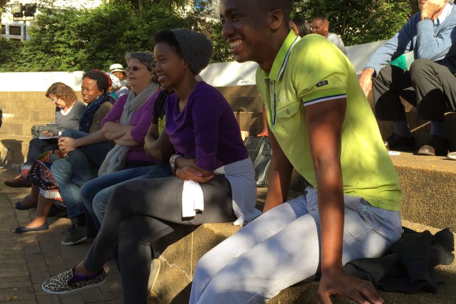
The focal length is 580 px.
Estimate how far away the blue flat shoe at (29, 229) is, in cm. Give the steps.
Opposite edges: (14, 230), (49, 226)
Physical size parallel to the image plane ≈ 35.1 cm
Apparent size = √((49 - 14)² + (230 - 226)²) = 35 px
Distance = focal length × physical size / apparent size = 580 × 35.1 / 35 = 581.7 cm
